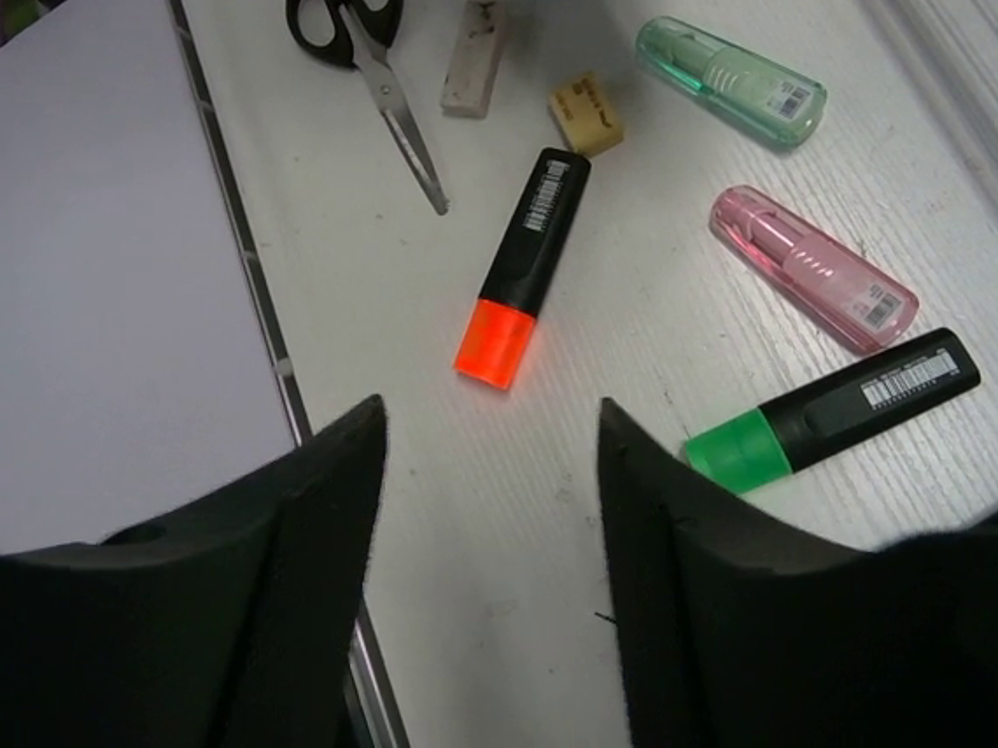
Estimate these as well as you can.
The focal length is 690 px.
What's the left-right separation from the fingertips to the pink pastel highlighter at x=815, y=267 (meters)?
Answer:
Right 0.117 m.
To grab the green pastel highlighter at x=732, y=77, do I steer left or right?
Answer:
Right.
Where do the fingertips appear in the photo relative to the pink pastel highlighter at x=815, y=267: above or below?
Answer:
Below.
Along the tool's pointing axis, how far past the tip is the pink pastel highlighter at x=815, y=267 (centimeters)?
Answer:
10.1 cm.
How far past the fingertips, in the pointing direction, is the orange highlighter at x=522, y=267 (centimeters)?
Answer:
12.4 cm.
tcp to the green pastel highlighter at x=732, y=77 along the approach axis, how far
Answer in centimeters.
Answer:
17.7 cm.
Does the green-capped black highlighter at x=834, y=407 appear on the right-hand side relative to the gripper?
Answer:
Yep.
